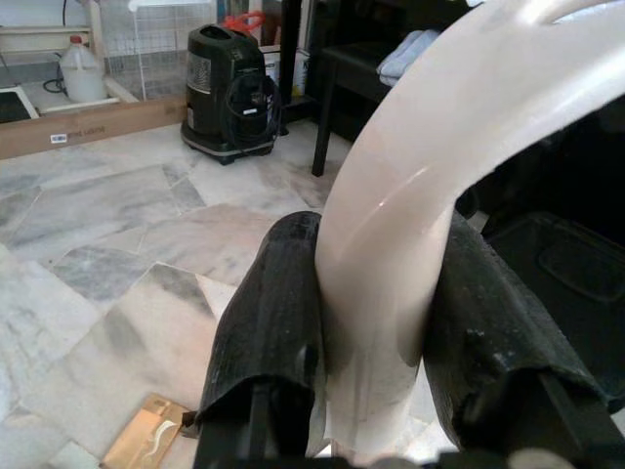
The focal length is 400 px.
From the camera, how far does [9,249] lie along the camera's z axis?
39.57 inches

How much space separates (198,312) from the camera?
3.093ft

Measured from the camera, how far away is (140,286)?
97.4cm

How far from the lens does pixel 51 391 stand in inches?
30.12

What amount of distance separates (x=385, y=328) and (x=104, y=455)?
82.7 cm

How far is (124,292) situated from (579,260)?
108.8cm

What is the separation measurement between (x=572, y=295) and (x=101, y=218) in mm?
1219

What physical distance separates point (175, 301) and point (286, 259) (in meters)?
0.963

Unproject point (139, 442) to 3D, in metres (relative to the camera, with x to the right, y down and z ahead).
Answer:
(-0.311, 0.381, 0.700)

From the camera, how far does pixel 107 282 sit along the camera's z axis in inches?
38.21

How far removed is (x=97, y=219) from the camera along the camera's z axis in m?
1.137

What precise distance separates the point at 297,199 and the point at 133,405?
0.788m

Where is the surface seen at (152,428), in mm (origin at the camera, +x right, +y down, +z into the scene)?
(-294, 366, 719)

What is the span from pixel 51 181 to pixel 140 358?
743mm

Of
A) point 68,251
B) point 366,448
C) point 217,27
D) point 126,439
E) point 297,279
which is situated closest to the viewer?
point 297,279

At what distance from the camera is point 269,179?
4.655ft

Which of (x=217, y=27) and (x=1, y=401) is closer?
(x=1, y=401)

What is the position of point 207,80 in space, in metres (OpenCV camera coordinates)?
(-0.358, -0.500, 1.331)

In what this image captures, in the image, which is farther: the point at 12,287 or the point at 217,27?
the point at 217,27

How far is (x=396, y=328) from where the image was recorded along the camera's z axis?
0.065 m

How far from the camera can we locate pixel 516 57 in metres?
0.069

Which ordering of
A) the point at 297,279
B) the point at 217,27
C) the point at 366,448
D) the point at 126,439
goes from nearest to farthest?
the point at 297,279 → the point at 366,448 → the point at 126,439 → the point at 217,27

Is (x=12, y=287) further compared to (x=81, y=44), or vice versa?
(x=81, y=44)
